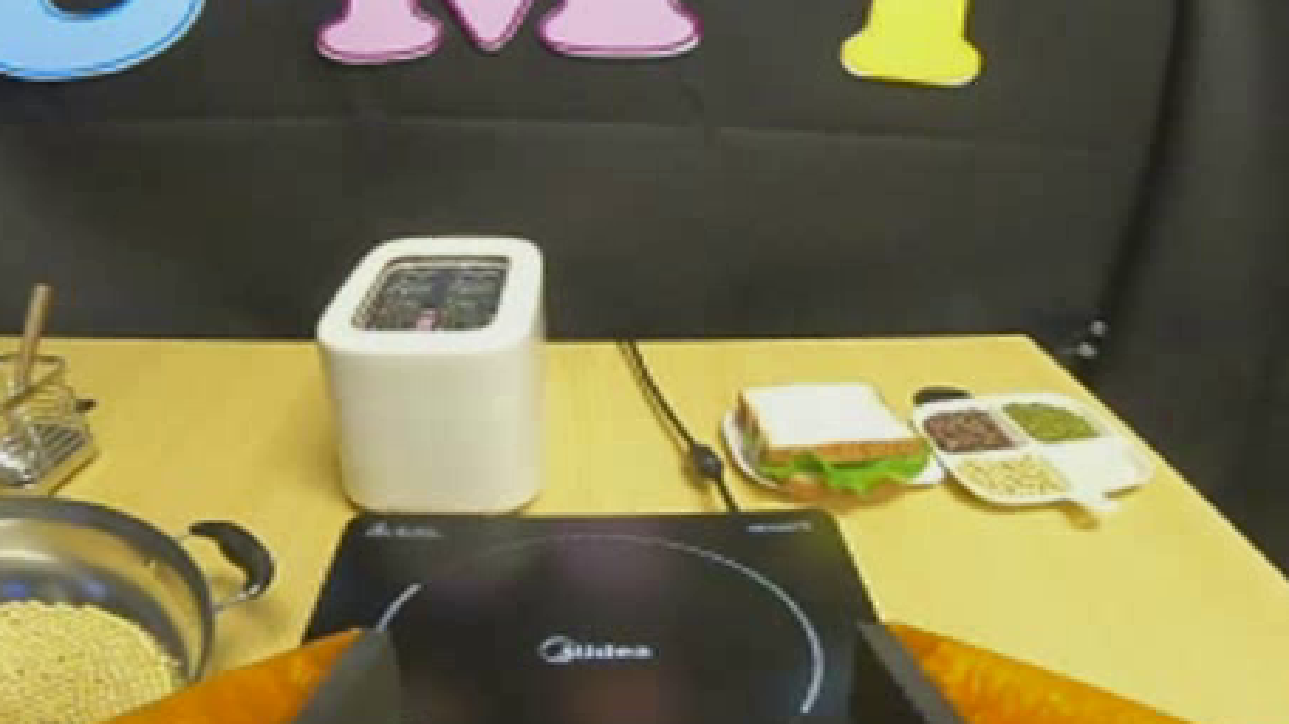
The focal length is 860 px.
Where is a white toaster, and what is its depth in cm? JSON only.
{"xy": [431, 332], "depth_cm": 47.7}
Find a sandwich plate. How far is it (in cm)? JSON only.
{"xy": [744, 459], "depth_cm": 57.3}
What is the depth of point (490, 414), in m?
0.484
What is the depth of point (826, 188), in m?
0.831
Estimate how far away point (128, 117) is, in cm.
73.4
